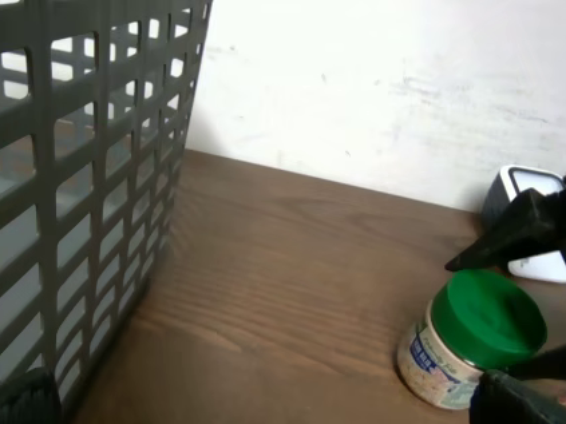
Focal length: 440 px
If the gripper were to line up with the jar at pixel (481, 332), would it shift left or right?
The side of the gripper that the jar at pixel (481, 332) is on is the right.
